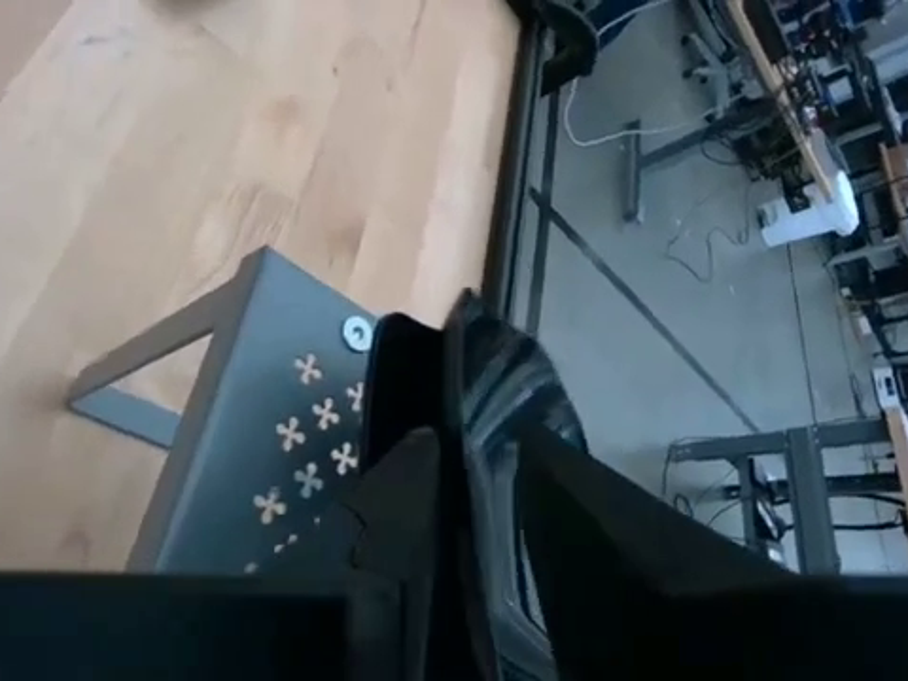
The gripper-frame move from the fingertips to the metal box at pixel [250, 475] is 1.8 in to the left, 0.6 in down and 0.5 in forward.
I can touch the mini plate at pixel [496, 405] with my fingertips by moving 0.2 in to the right, 0.2 in up and 0.2 in forward.
